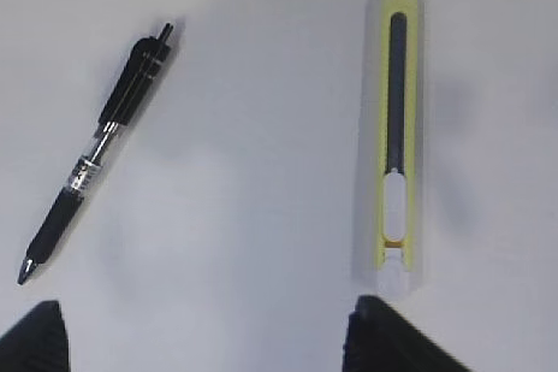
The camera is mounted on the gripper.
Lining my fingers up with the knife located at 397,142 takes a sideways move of 0.083 m to the right.
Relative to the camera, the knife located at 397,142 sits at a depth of 0.243 m.
